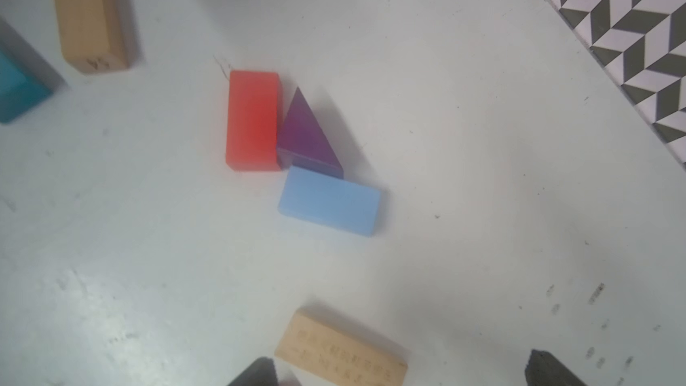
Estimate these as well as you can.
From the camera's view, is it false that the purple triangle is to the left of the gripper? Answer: no
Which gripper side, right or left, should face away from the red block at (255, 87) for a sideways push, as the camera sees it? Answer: right
